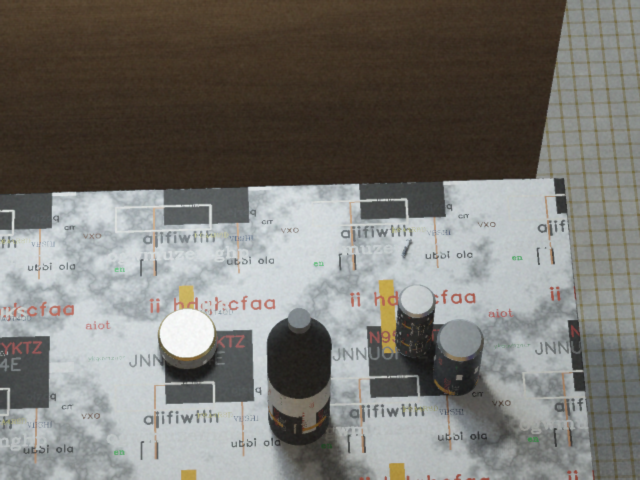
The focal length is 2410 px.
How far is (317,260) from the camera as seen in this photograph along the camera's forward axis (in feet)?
11.71

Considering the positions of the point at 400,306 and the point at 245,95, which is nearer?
the point at 400,306

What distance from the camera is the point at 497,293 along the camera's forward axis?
3545mm

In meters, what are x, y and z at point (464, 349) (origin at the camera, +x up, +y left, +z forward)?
(-0.153, -0.201, 3.364)

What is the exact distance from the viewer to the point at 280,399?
3308 mm

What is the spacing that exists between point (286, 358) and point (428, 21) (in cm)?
70.0

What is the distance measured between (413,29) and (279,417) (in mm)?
682

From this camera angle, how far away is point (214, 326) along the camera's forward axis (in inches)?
136.92

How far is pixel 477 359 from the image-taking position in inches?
133.03

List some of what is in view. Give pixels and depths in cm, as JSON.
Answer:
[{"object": "can", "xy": [187, 338], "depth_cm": 346.5}]

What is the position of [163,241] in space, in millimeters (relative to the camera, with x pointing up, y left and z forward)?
(-2, 232, 3582)

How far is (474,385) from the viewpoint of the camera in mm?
3457

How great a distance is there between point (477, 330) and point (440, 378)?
4.00 inches

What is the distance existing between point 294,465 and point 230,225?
15.76 inches

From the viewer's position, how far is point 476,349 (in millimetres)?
3364

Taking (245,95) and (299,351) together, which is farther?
(245,95)

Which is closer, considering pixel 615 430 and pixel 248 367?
pixel 248 367

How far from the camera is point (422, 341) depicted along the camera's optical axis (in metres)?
3.45
